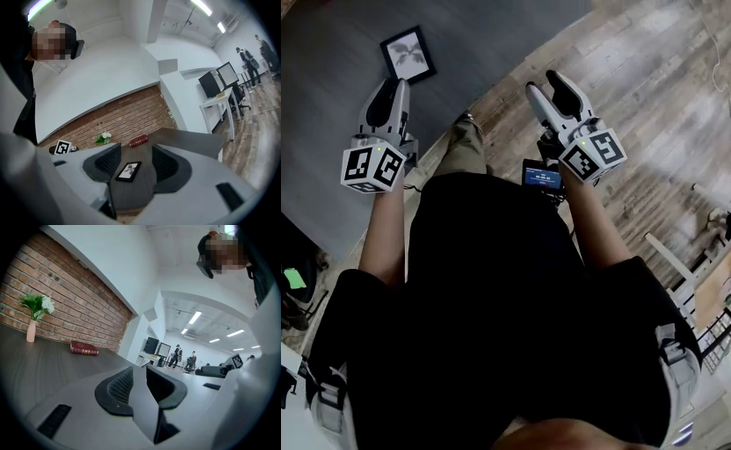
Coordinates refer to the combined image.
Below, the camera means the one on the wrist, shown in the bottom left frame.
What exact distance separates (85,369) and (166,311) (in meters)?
3.811

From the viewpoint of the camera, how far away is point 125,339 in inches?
43.12

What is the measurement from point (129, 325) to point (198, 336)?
15.769 feet

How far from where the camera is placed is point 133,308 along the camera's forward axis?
943mm

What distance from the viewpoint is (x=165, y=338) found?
173.92 inches

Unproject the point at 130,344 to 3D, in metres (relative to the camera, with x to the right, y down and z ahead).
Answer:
(-0.152, 0.159, 1.046)

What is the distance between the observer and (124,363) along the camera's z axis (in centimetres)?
60.4

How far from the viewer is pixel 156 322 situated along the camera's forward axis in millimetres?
2200

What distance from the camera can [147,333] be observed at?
6.732 feet

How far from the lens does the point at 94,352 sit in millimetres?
483

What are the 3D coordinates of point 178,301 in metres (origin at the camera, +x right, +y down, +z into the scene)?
(1.606, -1.370, 2.378)

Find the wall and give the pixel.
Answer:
(66, 304)

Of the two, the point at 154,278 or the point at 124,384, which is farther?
the point at 154,278

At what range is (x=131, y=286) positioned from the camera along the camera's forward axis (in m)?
0.740

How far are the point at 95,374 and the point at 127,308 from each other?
96.6 cm

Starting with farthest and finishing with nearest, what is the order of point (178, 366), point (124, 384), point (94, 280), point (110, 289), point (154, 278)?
point (178, 366)
point (154, 278)
point (110, 289)
point (94, 280)
point (124, 384)

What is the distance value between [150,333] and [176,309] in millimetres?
1902

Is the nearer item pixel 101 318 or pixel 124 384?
pixel 124 384
